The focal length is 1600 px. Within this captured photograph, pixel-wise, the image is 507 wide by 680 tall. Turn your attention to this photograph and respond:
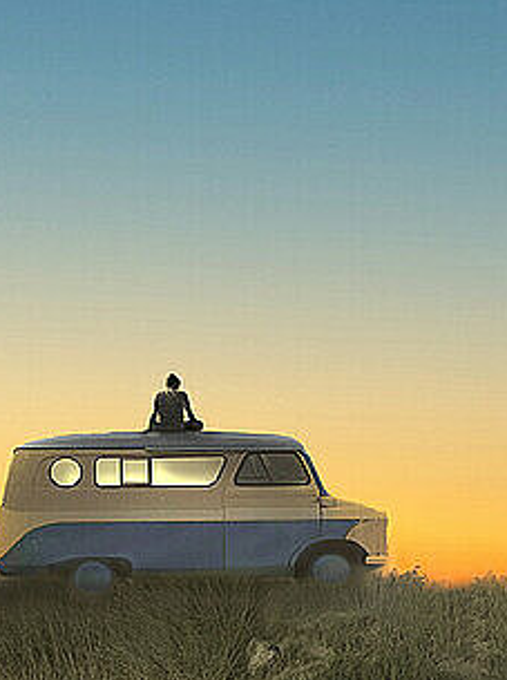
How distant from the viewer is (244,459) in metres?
22.7

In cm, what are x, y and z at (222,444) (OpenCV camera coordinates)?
(-44, 147, 2267)

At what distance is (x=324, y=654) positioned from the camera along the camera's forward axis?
2078cm

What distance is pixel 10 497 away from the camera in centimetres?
2284

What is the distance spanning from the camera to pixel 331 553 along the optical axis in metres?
22.7

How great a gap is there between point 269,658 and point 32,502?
419 cm

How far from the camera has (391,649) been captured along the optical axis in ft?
68.3

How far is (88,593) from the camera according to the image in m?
22.5

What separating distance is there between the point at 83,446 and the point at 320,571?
3770 millimetres

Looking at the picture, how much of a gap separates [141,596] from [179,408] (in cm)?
273

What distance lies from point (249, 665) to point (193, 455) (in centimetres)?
332

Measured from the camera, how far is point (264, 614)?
21942 millimetres

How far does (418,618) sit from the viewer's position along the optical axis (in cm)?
2221

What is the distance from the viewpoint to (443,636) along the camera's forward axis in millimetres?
21635

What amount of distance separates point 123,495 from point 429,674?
5.13 m

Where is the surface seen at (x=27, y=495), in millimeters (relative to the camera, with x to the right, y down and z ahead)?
(-3149, 2176, 22669)

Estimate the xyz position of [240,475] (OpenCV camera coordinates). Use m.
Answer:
(-0.19, 1.91, 22.63)

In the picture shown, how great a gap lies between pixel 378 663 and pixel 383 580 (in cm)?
343
